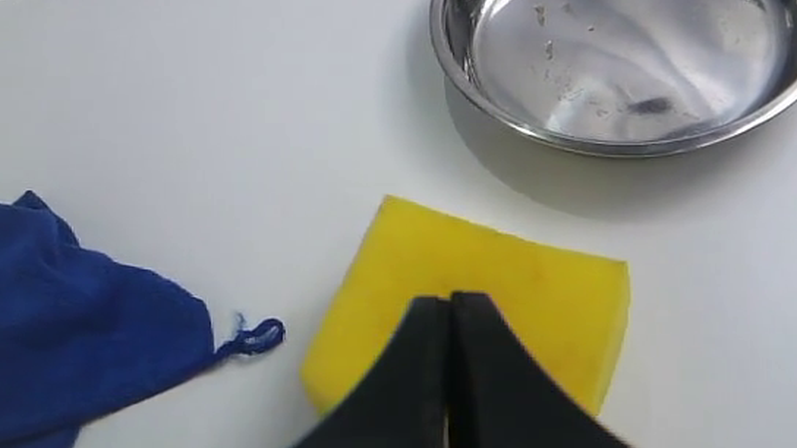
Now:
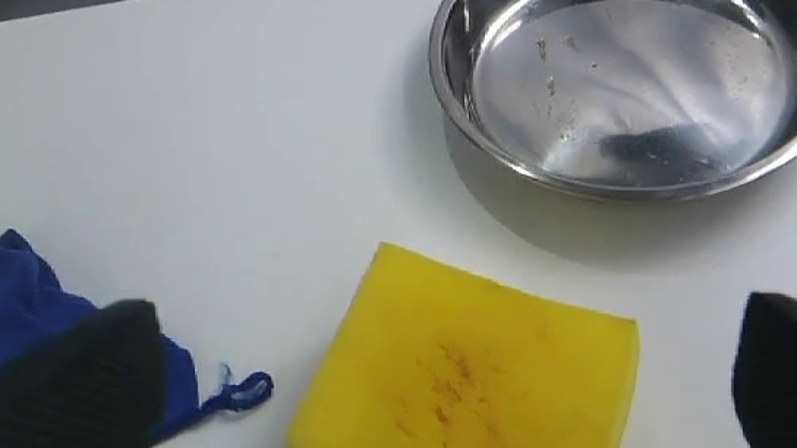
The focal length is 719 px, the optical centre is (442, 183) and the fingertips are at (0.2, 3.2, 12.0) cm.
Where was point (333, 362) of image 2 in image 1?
[342, 302]
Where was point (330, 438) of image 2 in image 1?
[340, 370]
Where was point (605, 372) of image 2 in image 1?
[597, 308]
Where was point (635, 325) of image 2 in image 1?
[625, 266]
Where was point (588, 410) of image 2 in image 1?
[579, 345]
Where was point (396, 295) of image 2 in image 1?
[400, 243]
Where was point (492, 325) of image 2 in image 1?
[492, 269]
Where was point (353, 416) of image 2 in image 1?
[362, 351]
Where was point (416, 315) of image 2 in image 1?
[420, 261]
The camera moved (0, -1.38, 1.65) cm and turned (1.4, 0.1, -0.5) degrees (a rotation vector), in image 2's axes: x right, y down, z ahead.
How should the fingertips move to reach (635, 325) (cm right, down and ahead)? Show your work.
Match in image 1: (625, 266)
Lens distortion: small
Without the rotation = (625, 266) rotated by (-1.4, -0.1, 0.5) degrees = (623, 285)
Parallax in y = 285 - 325 = -40 px
Pixels from centre = 285 - 183 = 102 px
Depth = (focal length * move down - pixels from centre * move ahead) / parallax = (719 * (-1.38) - 102 * 1.65) / (-40) = (-992.22 - 168.3) / (-40) = -1160.52 / (-40) = 29.0 cm
Right of the camera = (x - centre x) * depth / focal length = (635 - 442) * 29.0 / 719 = 7.8 cm
Down from the camera = (y - centre y) * depth / focal length = (325 - 183) * 29.0 / 719 = 5.7 cm
From the fingertips = (right, down, depth) - fingertips = (7.8, 5.7, 29.0) - (0.2, 3.2, 12.0) = (7.6, 2.5, 17.0) cm
Between the fingers? no
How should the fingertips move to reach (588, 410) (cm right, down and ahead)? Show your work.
Match in image 1: (579, 345)
Lens distortion: small
Without the rotation = (579, 345) rotated by (-1.4, -0.1, 0.5) degrees = (577, 365)
Parallax in y = 365 - 410 = -45 px
Pixels from centre = 365 - 183 = 182 px
Depth = (focal length * move down - pixels from centre * move ahead) / parallax = (719 * (-1.38) - 182 * 1.65) / (-45) = (-992.22 - 300.3) / (-45) = -1292.52 / (-45) = 28.7 cm
Right of the camera = (x - centre x) * depth / focal length = (588 - 442) * 28.7 / 719 = 5.8 cm
Down from the camera = (y - centre y) * depth / focal length = (410 - 183) * 28.7 / 719 = 9.1 cm
From the fingertips = (right, down, depth) - fingertips = (5.8, 9.1, 28.7) - (0.2, 3.2, 12.0) = (5.6, 5.9, 16.7) cm
Between the fingers? no
